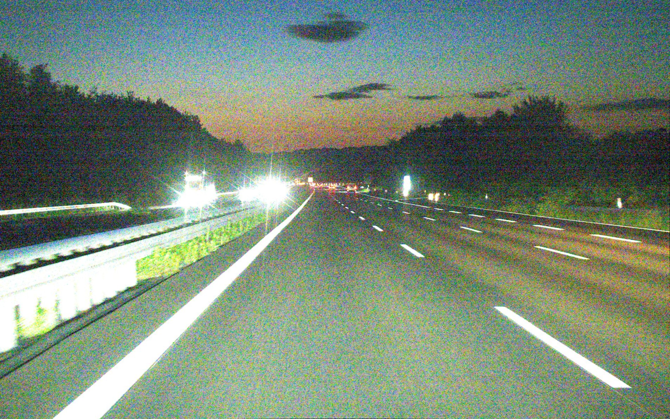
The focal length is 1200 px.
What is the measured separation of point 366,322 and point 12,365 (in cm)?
456

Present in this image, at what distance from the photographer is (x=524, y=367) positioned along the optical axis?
10.4 m

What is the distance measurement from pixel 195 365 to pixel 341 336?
239 cm

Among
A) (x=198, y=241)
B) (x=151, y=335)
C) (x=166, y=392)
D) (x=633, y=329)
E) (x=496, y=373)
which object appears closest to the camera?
(x=166, y=392)

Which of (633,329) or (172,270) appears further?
(172,270)

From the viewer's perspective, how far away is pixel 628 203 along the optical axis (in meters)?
60.0

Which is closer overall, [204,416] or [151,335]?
[204,416]

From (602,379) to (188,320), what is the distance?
5764mm

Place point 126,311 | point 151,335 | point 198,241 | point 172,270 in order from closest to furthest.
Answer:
point 151,335 → point 126,311 → point 172,270 → point 198,241

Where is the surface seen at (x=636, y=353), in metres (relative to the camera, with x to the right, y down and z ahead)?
(2.92, 1.42, 11.51)

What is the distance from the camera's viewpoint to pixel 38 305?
12.8m

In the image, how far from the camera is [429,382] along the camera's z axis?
9600mm

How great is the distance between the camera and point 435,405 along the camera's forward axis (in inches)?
339

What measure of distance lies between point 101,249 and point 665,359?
8911mm

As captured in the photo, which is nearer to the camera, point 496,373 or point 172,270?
point 496,373

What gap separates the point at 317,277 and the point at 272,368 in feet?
34.6

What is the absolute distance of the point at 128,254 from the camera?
17.7m

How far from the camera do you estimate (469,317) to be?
47.8 ft

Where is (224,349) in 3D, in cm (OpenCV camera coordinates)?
(-103, 137, 1145)

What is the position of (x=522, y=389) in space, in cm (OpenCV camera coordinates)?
(148, 143, 933)

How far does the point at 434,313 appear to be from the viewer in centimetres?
1499

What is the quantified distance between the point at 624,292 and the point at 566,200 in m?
58.7

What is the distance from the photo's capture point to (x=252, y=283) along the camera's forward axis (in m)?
19.3
